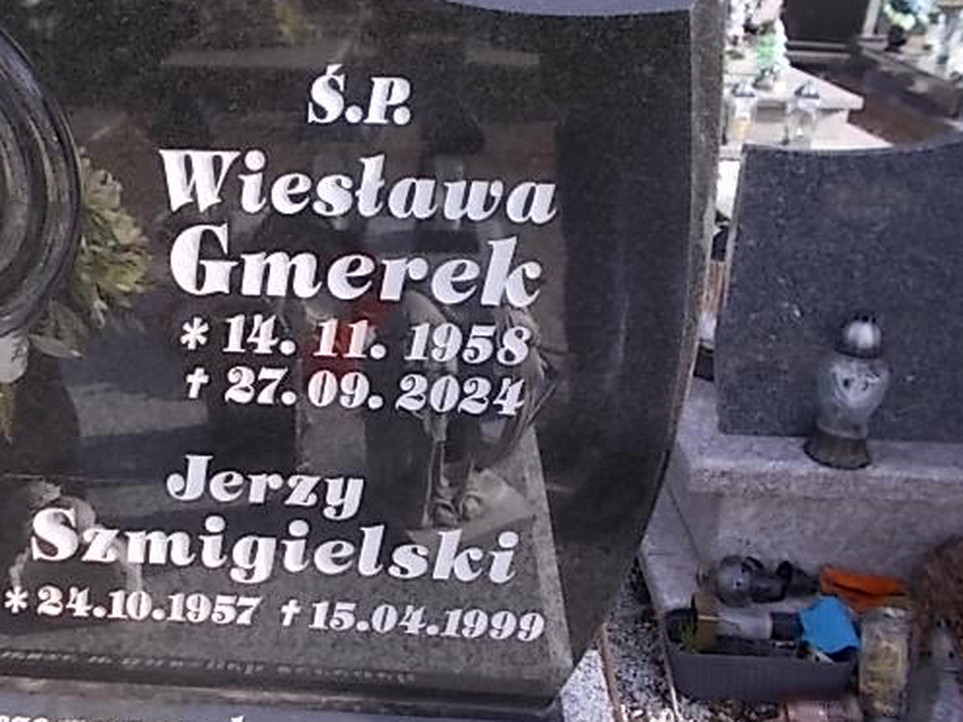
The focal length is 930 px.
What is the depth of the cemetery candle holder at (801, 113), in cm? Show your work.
Endpoints: (807, 80), (797, 147)
Physical size ≈ 27.1 cm
Size in the image = √((807 - 797)² + (147 - 80)²) = 68 px
Depth = focal length · physical size / size in the image = 930 · 27.1 / 68 = 370.6 cm
